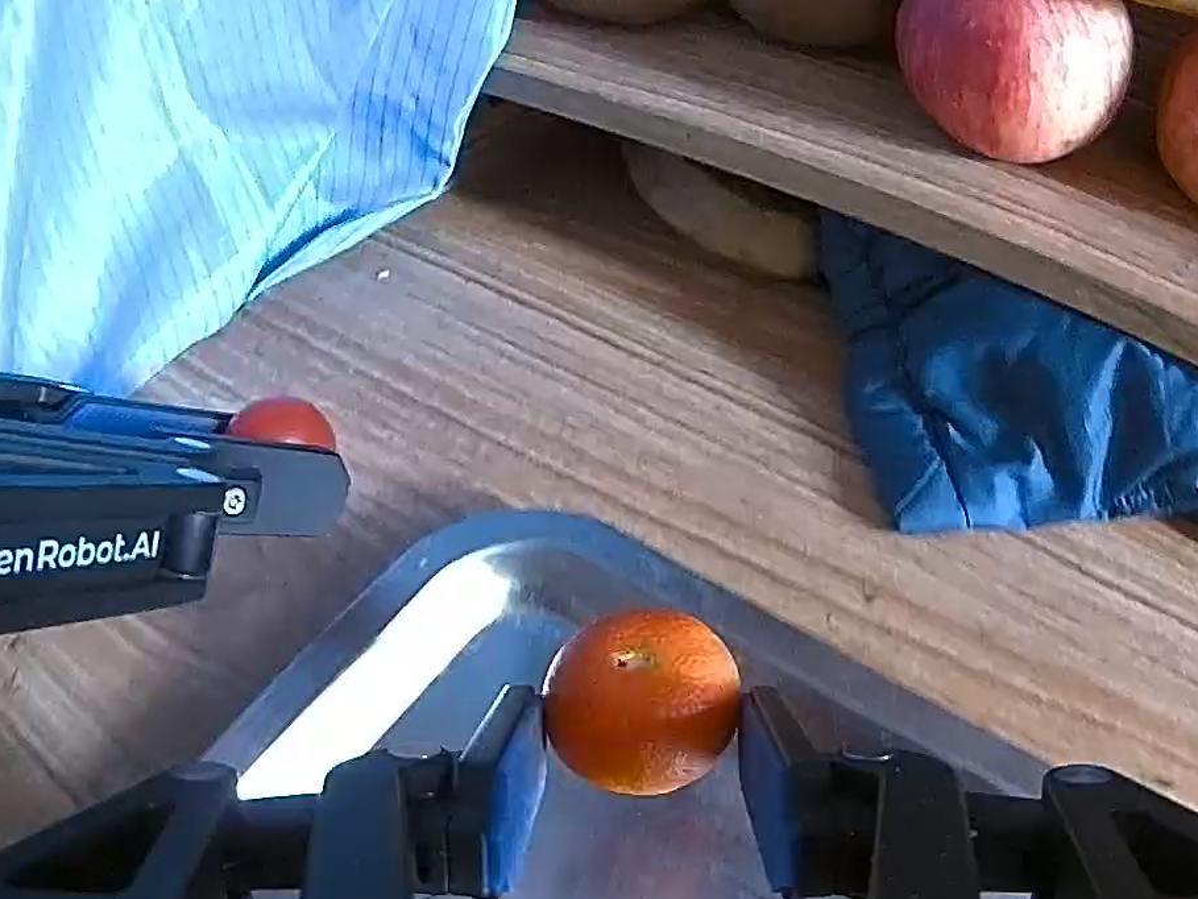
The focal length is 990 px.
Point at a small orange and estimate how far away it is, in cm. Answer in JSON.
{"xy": [641, 699], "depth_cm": 13.5}
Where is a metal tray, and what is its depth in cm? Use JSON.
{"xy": [421, 624], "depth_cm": 22.4}
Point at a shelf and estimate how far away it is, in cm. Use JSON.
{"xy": [1027, 202], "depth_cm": 24.0}
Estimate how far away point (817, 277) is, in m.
0.321
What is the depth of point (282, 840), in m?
0.084
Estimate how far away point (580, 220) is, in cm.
34.5
